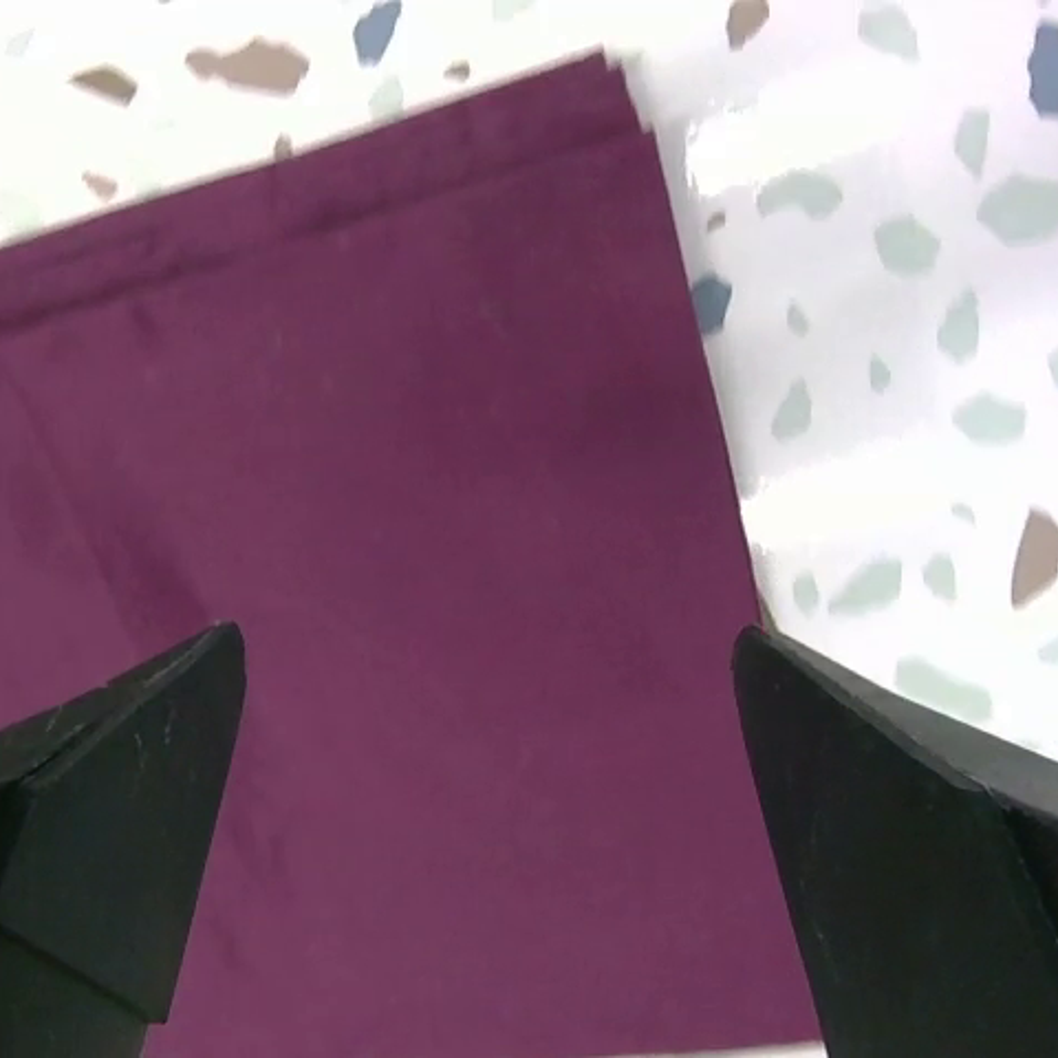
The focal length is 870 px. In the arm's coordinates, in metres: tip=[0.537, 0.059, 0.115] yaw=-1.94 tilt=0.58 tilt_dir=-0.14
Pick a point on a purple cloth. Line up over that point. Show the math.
Purple cloth: at (369, 397)
Spot straight below the gripper: (543, 498)
Gap right in the image: about -0.049 m
Gap up in the image: about 0.026 m
Image right, in the arm's axes = (cos(yaw), sin(yaw)) = (cos(-1.94), sin(-1.94)) = (-0.361, -0.933)
Image up, in the arm's axes = (-sin(yaw), cos(yaw)) = (0.933, -0.361)
Move = gap right * image right + gap up * image up = -0.049 * (-0.361, -0.933) + 0.026 * (0.933, -0.361) = (0.042, 0.036) m
Goal = tip + move = (0.537, 0.059) + (0.042, 0.036) = (0.579, 0.095) m
Distance to move = sqrt(0.042^2 + 0.036^2) = 0.055 m
Lined up before the move (within 0.02 m)? 0.055 >= 0.02, so no
